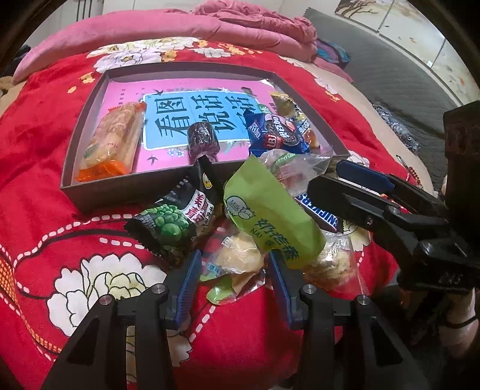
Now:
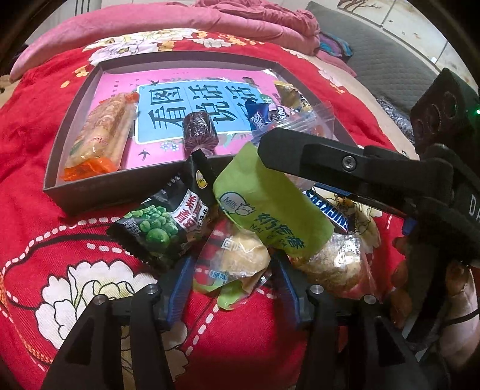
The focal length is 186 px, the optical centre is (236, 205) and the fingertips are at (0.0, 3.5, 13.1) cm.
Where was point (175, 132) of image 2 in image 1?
[180, 140]
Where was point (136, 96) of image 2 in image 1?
[144, 105]
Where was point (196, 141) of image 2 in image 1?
[200, 149]
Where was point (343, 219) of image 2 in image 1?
[333, 219]
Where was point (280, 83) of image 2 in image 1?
[276, 94]
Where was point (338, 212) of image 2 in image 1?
[328, 212]
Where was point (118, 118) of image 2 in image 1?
[129, 125]
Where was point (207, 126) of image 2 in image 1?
[210, 135]
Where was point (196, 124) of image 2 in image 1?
[200, 133]
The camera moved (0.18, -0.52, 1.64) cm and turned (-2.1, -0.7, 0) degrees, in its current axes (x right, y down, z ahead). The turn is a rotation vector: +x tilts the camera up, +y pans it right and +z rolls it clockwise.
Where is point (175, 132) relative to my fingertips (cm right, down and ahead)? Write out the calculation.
Same point in image 1: (180, 140)
Lens distortion: small
Without the rotation = (180, 140) rotated by (2.1, 0.7, 0) degrees = (182, 132)
Parallax in x = 182 - 175 = 7 px, too small to triangulate
Depth: about 15.2 cm
Right of the camera: about -5.6 cm
Down from the camera: about -6.6 cm
From the fingertips = (right, down, depth) - fingertips = (-5.6, -6.6, 15.2) - (0.0, 3.5, 13.1) = (-5.6, -10.1, 2.1) cm
Is that point where the fingertips would close? no
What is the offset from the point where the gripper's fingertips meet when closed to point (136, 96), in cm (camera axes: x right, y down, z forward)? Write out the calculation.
Same point in image 1: (144, 105)
Lens distortion: too large to triangulate
Depth: about 13.9 cm
Right of the camera: about -9.8 cm
Down from the camera: about -10.8 cm
From the fingertips = (right, down, depth) - fingertips = (-9.8, -10.8, 13.9) - (0.0, 3.5, 13.1) = (-9.8, -14.3, 0.8) cm
Is that point where the fingertips would close? no
